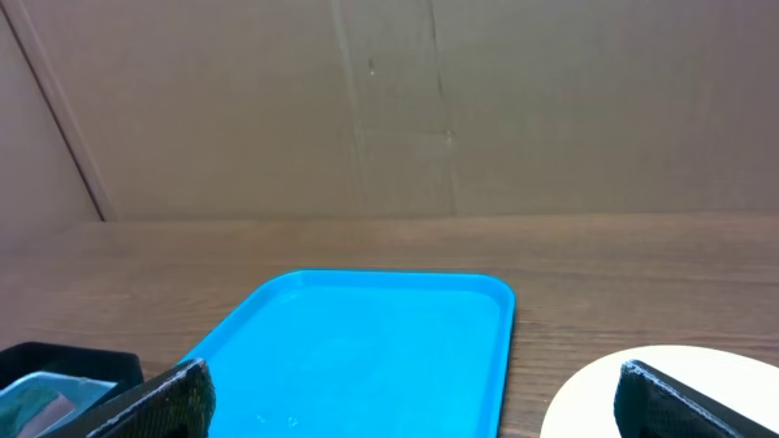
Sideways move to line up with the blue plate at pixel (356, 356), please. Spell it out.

Left five centimetres

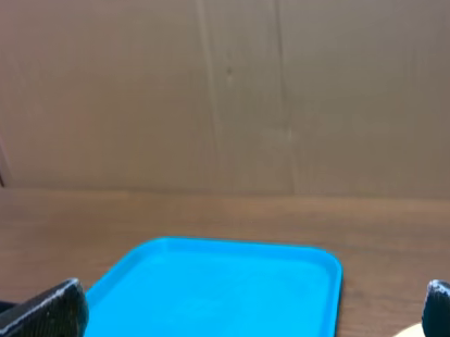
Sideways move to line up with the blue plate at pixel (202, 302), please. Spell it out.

Left six centimetres

